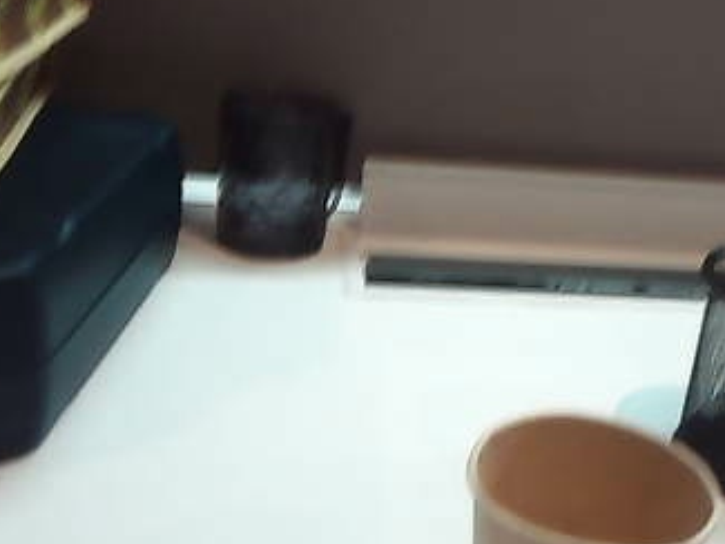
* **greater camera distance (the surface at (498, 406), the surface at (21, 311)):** The surface at (498, 406)
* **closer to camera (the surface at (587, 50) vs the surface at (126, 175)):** The surface at (126, 175)
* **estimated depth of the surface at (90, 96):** 715 millimeters
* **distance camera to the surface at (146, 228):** 582 millimeters
